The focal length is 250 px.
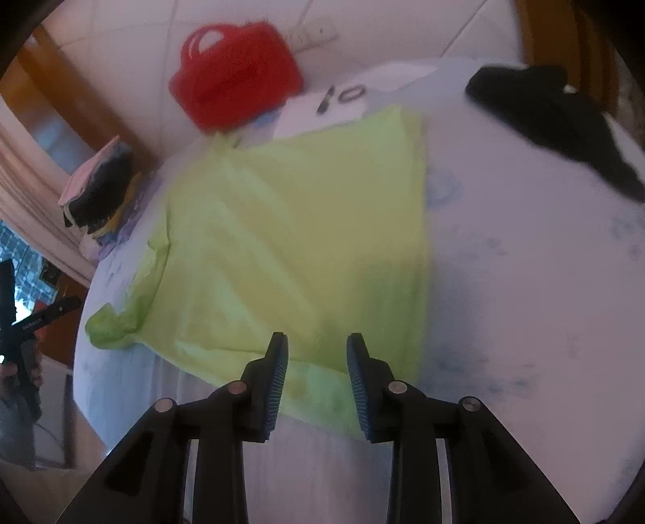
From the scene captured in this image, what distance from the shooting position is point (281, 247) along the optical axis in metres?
0.26

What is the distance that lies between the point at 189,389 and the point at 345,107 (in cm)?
48.1

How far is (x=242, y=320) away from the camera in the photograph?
23.7 cm

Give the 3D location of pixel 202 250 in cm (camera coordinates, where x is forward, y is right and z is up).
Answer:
(32.5, -16.4, 2.9)

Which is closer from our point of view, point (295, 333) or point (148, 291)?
point (295, 333)

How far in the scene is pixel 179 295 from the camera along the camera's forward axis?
0.991 ft

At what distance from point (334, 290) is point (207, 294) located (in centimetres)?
16.3

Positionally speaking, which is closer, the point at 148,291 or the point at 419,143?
the point at 419,143

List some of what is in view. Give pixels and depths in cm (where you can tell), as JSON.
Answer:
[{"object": "black garment", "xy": [556, 120]}, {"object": "shirt", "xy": [302, 225], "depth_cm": 26.4}]

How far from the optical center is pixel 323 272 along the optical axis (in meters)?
0.22

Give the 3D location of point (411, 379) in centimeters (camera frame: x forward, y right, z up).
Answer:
(15.3, 6.5, -7.5)

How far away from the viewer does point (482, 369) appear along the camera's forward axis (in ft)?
0.44

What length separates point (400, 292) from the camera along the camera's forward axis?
186mm

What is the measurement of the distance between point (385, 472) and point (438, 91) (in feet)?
1.64

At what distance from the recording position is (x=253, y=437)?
64 millimetres

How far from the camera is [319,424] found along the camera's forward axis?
162 millimetres

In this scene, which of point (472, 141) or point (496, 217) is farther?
point (472, 141)

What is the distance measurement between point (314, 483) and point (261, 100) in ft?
2.14
